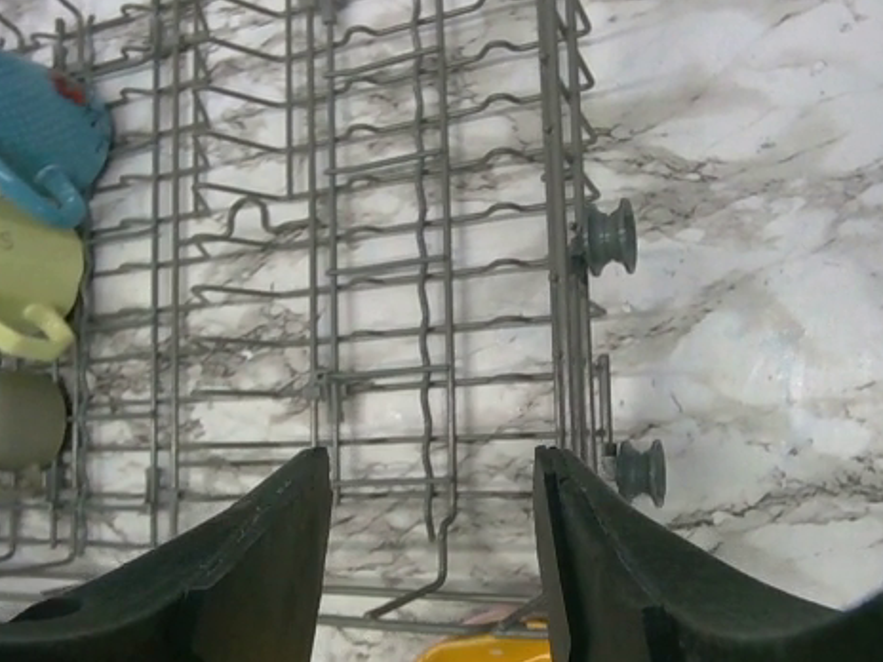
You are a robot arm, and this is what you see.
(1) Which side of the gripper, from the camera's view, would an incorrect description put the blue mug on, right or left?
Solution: right
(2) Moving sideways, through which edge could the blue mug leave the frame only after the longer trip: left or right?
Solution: right
